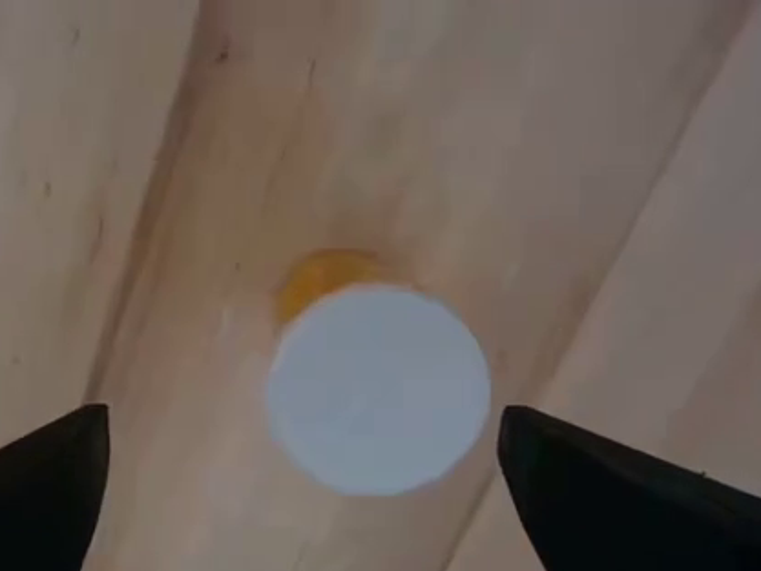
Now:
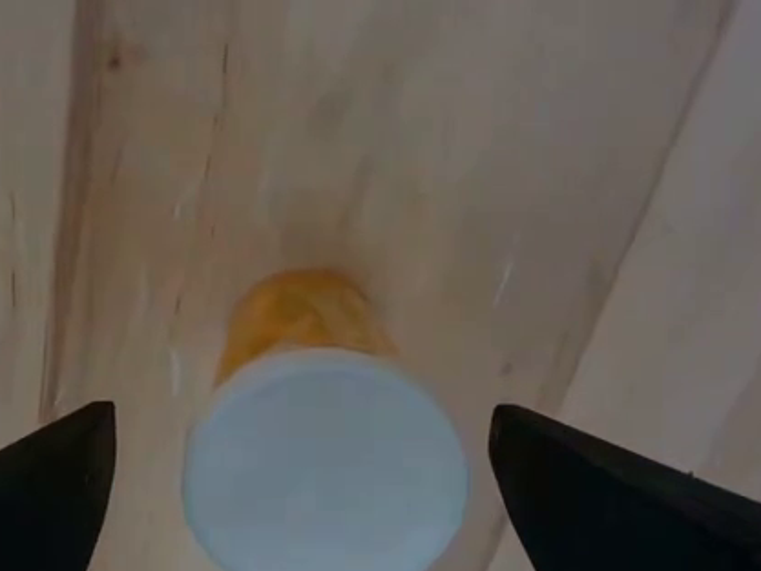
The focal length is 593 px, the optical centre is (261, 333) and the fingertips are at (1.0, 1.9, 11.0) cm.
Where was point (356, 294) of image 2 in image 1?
[389, 273]
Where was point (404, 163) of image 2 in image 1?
[440, 173]
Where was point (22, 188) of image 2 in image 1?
[123, 150]
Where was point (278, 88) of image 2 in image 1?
[349, 99]
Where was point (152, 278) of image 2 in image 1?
[218, 243]
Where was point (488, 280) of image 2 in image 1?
[495, 276]
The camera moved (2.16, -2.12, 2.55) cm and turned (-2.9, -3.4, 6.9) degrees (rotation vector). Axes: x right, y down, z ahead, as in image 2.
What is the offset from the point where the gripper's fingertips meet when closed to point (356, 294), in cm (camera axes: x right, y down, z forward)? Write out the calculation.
In image 1: (389, 273)
Lens distortion: small
Corrected for the turn = (389, 273) rotated by (2.9, 3.4, -6.9) degrees = (417, 224)
Parallax in y = 224 − 294 = -70 px
Pixels from centre = 224 − 333 = -109 px
Depth = (focal length × move down − pixels from centre × move ahead) / parallax = (593 × (-2.12) − (-109) × 2.55) / (-70) = (-1257.16 − (-277.95)) / (-70) = -979.21 / (-70) = 14.0 cm
Right of the camera = (x − centre x) × depth / focal length = (356 − 261) × 14.0 / 593 = 2.2 cm
Down from the camera = (y − centre y) × depth / focal length = (294 − 333) × 14.0 / 593 = -0.9 cm
Offset = (right, down, depth) − fingertips = (2.2, -0.9, 14.0) − (1.0, 1.9, 11.0) = (1.2, -2.8, 3.0) cm
Between the fingers? no
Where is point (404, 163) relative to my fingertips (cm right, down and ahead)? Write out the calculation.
In image 1: (440, 173)
Lens distortion: small
Corrected for the turn = (440, 173) rotated by (2.9, 3.4, -6.9) degrees = (459, 114)
Parallax in x = 459 − 404 = 55 px
Pixels from centre = 459 − 261 = 198 px
Depth = (focal length × move right − pixels from centre × move ahead) / parallax = (593 × 2.16 − 198 × 2.55) / 55 = (1280.88 − 504.9) / 55 = 775.98 / 55 = 14.1 cm
Right of the camera = (x − centre x) × depth / focal length = (404 − 261) × 14.1 / 593 = 3.4 cm
Down from the camera = (y − centre y) × depth / focal length = (163 − 333) × 14.1 / 593 = -4.0 cm
Offset = (right, down, depth) − fingertips = (3.4, -4.0, 14.1) − (1.0, 1.9, 11.0) = (2.4, -5.9, 3.1) cm
Between the fingers? no
